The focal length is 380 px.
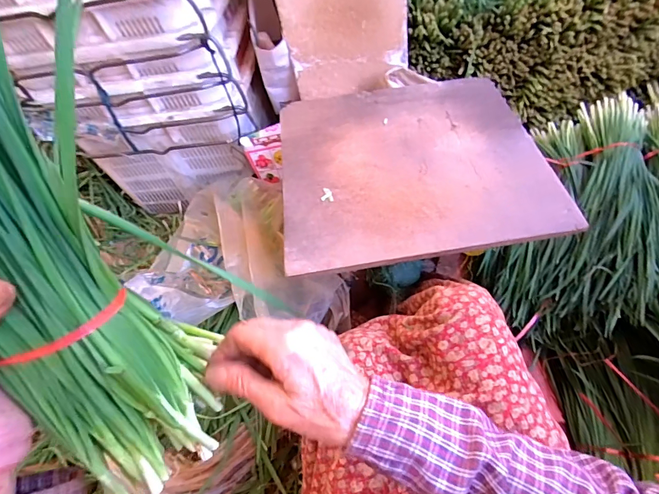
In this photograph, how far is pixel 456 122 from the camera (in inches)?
27.56

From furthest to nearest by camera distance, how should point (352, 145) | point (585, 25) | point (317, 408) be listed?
point (585, 25), point (352, 145), point (317, 408)

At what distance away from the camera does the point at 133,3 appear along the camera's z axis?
0.73 metres

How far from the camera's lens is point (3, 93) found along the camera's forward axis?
7.47 inches

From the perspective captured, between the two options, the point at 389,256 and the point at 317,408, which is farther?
the point at 389,256

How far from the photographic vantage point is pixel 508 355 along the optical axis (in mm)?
390

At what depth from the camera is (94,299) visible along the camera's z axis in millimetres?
235

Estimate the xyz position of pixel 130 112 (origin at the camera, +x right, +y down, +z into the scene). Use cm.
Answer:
(-44.2, -30.3, 90.0)

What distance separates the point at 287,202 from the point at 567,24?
0.83 metres

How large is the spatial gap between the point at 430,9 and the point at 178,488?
1086 millimetres

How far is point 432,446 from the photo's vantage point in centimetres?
24.9

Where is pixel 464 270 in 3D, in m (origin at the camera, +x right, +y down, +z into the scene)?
(0.306, 0.054, 0.831)

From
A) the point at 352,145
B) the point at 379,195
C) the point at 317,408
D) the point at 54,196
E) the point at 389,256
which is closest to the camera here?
the point at 54,196

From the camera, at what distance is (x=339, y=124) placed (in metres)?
0.74

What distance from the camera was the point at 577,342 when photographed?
0.70 m

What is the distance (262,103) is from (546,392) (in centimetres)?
98.3

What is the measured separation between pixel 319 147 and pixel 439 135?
0.22 meters

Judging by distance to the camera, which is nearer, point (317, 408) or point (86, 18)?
point (317, 408)

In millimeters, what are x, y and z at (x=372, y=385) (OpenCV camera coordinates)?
(32, 100, 272)

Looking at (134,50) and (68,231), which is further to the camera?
(134,50)

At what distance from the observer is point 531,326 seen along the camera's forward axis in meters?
0.73

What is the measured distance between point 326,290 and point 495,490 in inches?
16.70

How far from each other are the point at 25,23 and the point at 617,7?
1236 millimetres
